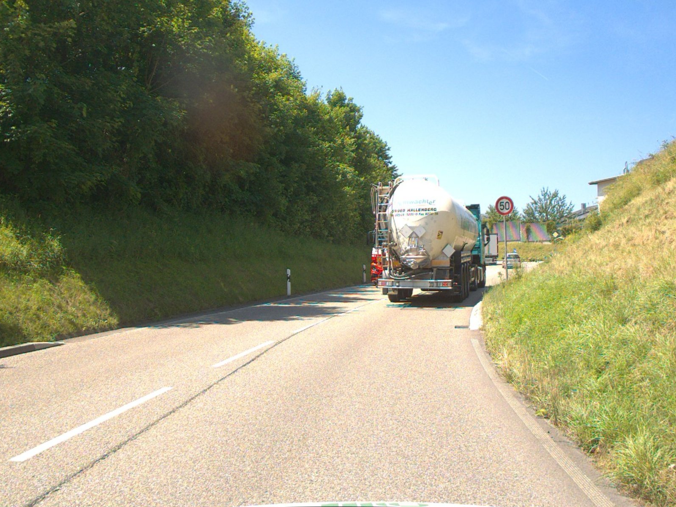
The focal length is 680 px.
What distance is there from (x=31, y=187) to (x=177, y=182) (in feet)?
34.3

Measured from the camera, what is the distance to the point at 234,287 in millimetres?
24222

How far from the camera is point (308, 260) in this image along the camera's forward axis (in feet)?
120

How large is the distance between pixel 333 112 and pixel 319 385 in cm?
4081

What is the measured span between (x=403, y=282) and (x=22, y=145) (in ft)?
35.6

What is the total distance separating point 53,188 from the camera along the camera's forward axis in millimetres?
18064

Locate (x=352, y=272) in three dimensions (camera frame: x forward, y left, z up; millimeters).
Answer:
(42515, -900, -1141)

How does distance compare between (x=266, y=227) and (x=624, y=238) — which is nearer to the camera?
(x=624, y=238)

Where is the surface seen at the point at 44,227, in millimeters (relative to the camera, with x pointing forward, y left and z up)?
(17235, 7406, 618)

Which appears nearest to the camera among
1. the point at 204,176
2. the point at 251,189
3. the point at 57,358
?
the point at 57,358

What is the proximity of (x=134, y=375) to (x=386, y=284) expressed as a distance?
12.4 metres

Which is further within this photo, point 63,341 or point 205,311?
point 205,311

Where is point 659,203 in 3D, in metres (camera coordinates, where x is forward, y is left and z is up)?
(14.89, -7.01, 1.03)

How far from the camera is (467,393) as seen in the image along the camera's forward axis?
7.77m

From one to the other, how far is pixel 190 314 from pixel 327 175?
23648 mm

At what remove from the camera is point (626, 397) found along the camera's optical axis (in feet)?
17.8

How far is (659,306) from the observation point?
6909 millimetres

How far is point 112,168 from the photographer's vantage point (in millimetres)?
21857

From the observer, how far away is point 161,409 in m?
6.85

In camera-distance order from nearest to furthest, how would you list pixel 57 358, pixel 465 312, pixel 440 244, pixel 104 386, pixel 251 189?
pixel 104 386 < pixel 57 358 < pixel 465 312 < pixel 440 244 < pixel 251 189

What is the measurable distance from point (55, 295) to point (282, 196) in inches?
918

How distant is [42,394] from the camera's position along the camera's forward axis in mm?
7588

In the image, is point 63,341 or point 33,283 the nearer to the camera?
point 63,341
